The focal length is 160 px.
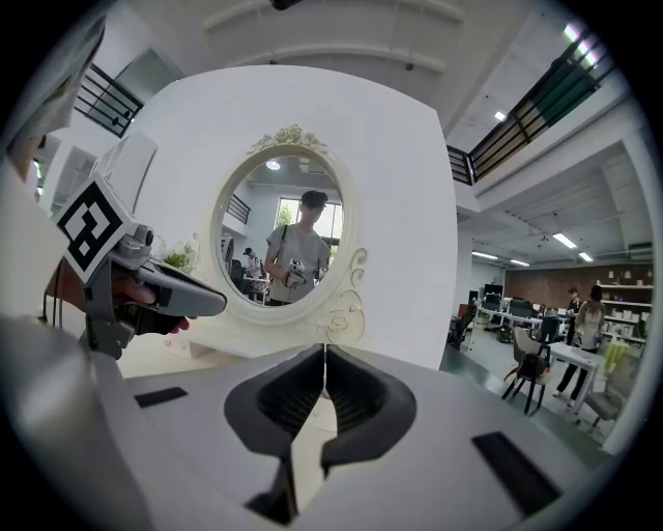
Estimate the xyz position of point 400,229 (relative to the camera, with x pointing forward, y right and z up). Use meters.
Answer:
(0.482, 0.237, 0.126)

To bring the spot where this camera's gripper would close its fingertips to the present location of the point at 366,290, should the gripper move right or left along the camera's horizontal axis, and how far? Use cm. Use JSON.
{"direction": "right", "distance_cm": 12.1}

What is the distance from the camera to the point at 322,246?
1.616 feet

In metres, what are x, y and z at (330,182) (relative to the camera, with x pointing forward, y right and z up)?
(0.497, 0.008, 0.294)

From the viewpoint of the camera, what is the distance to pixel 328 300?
0.459 meters

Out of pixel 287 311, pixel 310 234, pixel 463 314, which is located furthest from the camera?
pixel 463 314

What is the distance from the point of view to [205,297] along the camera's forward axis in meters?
0.140

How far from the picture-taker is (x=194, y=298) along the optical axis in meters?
0.128

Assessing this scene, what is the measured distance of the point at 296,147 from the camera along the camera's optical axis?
473mm

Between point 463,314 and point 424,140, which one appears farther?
point 463,314

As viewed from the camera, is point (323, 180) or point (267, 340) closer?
point (267, 340)

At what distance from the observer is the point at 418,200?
49.3cm

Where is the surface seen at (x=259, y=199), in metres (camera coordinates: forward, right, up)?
(0.510, -0.249, 0.245)

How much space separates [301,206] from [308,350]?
488 mm

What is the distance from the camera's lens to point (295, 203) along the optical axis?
505 millimetres

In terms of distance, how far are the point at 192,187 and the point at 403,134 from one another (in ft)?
2.926

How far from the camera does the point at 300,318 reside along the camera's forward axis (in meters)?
0.455

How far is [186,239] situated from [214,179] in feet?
0.802

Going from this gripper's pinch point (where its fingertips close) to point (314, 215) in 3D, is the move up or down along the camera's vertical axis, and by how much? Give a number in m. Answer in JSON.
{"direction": "up", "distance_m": 0.227}

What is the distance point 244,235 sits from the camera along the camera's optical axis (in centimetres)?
50.7

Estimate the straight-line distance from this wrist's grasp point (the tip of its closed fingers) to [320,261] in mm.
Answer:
389

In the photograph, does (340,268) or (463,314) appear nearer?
(340,268)

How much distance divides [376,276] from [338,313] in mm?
163

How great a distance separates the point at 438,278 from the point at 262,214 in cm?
66.4

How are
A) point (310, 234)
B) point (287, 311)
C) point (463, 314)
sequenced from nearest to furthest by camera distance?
point (287, 311)
point (310, 234)
point (463, 314)

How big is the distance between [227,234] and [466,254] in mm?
4588

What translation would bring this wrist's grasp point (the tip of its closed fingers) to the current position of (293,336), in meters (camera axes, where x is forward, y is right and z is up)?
(0.353, -0.102, -0.163)
